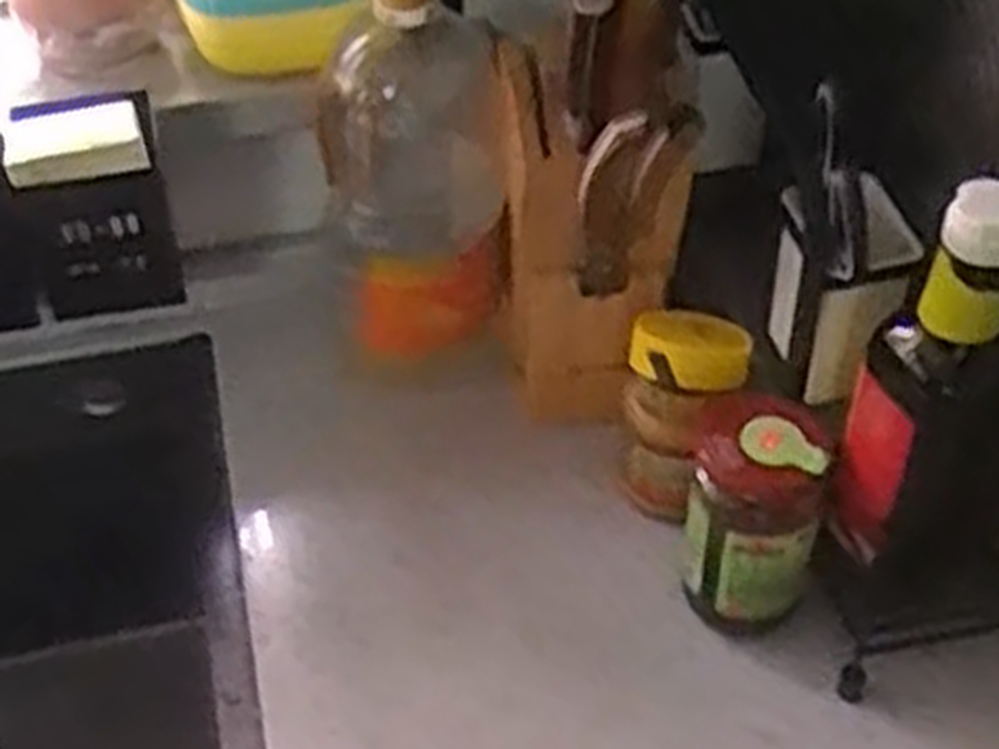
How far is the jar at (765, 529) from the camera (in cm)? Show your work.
Opposite edges: (775, 396), (730, 634)
Real span: about 12.5 cm
Span in pixels = sqrt((775 - 730)^2 + (634 - 396)^2) = 242 px
Focal length: about 1530 px
Depth = focal length * real span / span in pixels = 1530 * 12.5 / 242 = 79.0 cm
